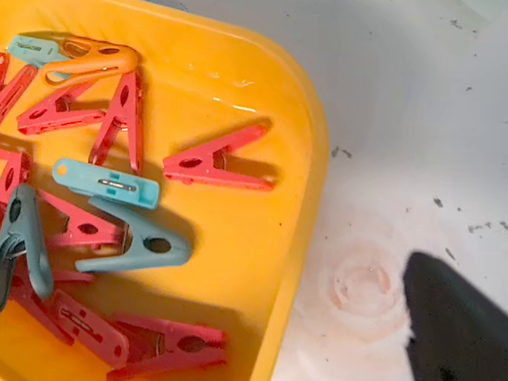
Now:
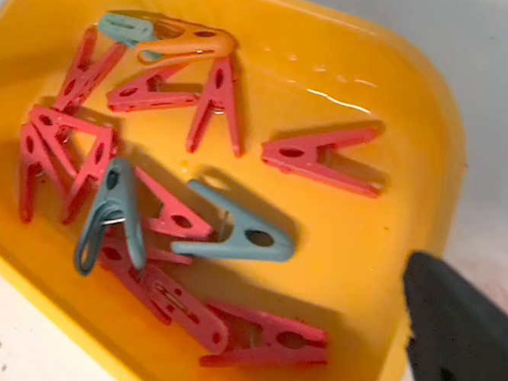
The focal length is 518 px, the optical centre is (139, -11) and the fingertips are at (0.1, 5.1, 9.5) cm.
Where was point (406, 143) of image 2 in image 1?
[294, 137]
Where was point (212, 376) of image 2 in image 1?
out of view
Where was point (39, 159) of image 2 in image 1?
out of view
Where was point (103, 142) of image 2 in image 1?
[12, 167]
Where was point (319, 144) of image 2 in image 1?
[215, 149]
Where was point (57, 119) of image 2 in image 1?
out of view
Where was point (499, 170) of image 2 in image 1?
[378, 157]
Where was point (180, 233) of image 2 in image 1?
[88, 242]
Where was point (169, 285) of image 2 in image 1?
[74, 308]
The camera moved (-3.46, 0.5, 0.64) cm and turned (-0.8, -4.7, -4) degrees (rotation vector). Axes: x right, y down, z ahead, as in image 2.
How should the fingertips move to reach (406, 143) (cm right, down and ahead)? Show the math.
In image 1: (294, 137)
Lens distortion: small
Corrected for the turn = (294, 137) rotated by (0.8, 4.7, 4) degrees = (330, 145)
Shift in x = 330 − 406 = -76 px
Pixels from centre = 330 − 139 = 191 px
Depth = (focal length × move right − pixels from centre × move ahead) ÷ shift = (518 × (-3.46) − 191 × 0.64) ÷ (-76) = (-1792.28 − 122.24) ÷ (-76) = -1914.52 ÷ (-76) = 25.2 cm
Right of the camera ≈ 13.0 cm
Down from the camera ≈ 7.0 cm
Offset = (right, down, depth) − fingertips = (13.0, 7.0, 25.2) − (0.1, 5.1, 9.5) = (12.9, 1.9, 15.7) cm
Would the fingertips close on that exact spot? no
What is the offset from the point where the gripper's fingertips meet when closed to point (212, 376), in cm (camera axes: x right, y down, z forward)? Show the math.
In image 1: out of view, so can't triangulate
Depth by eye ≈ 22.7 cm
Right of the camera ≈ 3.2 cm
Down from the camera ≈ 15.8 cm
Offset = (right, down, depth) − fingertips = (3.2, 15.8, 22.7) − (0.1, 5.1, 9.5) = (3.1, 10.7, 13.2) cm
Would the fingertips close on that exact spot? no
